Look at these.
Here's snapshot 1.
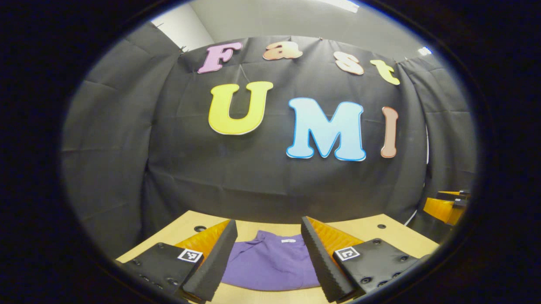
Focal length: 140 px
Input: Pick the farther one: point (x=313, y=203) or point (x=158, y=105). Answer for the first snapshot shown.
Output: point (x=158, y=105)
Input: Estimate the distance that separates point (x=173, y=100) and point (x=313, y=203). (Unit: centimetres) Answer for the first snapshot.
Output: 116.6
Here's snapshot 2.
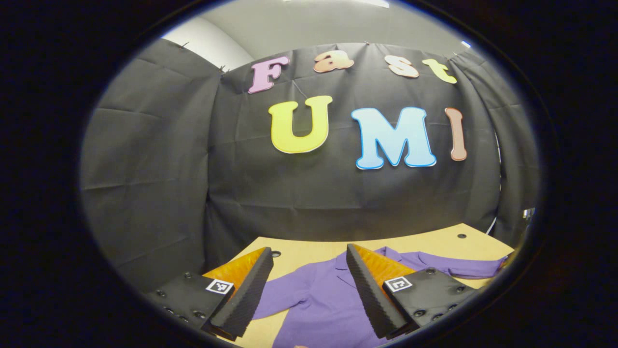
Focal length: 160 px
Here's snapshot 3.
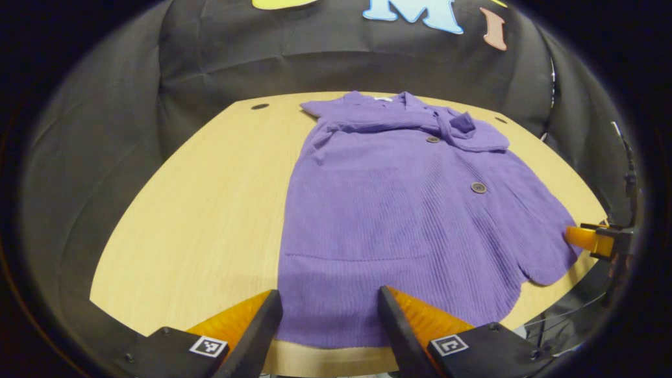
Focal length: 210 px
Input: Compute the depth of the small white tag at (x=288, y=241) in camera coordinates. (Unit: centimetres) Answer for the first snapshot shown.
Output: 46.5
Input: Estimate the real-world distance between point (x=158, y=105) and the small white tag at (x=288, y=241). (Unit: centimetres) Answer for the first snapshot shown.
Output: 130.9
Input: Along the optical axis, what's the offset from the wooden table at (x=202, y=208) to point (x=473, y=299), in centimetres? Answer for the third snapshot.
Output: -11.5
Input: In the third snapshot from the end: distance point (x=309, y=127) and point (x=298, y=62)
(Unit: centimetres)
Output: 51.1
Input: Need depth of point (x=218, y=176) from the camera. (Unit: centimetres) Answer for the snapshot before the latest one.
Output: 92.1
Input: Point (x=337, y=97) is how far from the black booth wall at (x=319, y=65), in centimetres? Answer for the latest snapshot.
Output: 19.4
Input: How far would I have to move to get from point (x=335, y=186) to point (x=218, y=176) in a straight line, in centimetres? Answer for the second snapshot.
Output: 76.3
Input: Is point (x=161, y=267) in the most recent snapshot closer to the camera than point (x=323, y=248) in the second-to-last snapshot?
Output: Yes.
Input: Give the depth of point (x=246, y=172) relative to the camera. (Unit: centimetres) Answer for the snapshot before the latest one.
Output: 86.1
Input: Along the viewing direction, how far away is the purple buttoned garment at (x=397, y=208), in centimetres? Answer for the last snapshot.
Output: 23.7
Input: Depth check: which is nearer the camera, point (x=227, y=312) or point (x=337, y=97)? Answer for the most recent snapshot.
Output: point (x=227, y=312)
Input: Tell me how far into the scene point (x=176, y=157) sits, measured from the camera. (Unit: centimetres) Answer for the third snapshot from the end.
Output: 72.1
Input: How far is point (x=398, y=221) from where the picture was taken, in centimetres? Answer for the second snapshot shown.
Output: 66.0
